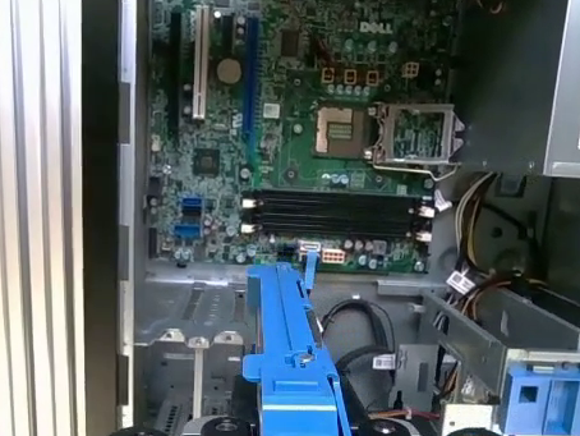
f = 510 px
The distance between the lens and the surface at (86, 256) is 270 millimeters.
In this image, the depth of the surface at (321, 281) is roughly 457 millimeters.
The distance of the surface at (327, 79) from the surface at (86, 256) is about 247 millimeters.
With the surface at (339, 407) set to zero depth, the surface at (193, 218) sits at 301 millimeters.
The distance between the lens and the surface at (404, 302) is 465 millimeters.
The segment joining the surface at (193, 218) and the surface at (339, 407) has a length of 319 millimeters.
